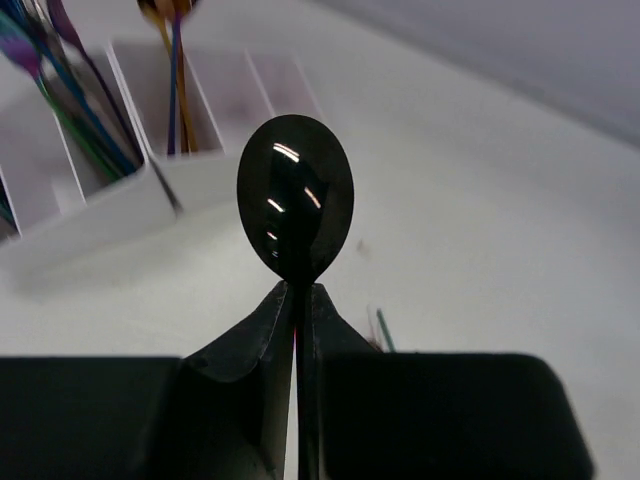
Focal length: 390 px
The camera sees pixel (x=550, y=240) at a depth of 460 mm.
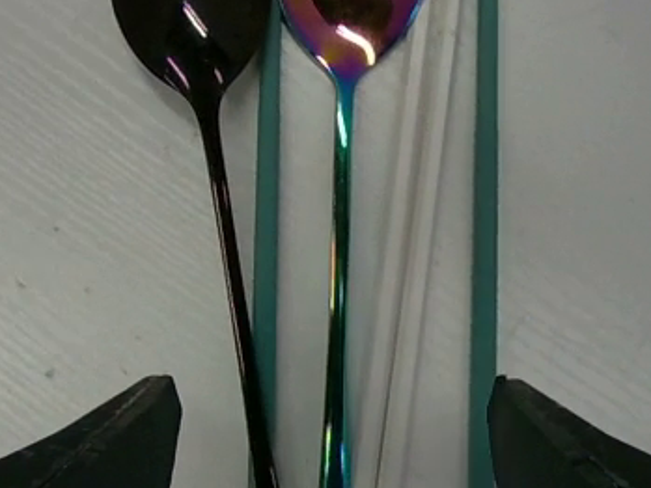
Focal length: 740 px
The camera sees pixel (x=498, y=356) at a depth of 197 mm.
